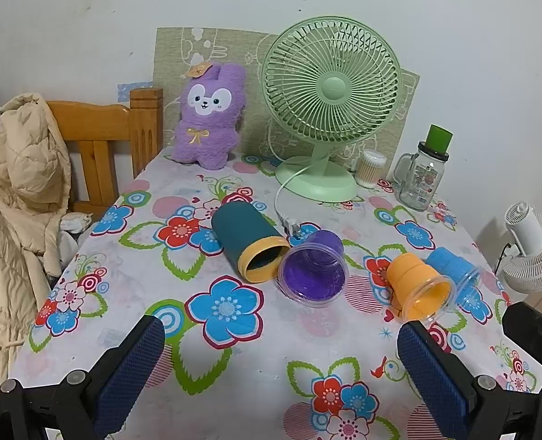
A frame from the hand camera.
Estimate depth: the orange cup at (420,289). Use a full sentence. The range from the camera to the orange cup at (420,289) is 27.8 centimetres.
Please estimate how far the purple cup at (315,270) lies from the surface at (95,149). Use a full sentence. The vector from the purple cup at (315,270) to the surface at (95,149) has a length of 60.5 centimetres.
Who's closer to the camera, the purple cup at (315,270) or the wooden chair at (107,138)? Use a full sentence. Depth-wise, of the purple cup at (315,270) and the wooden chair at (107,138), the nearer is the purple cup.
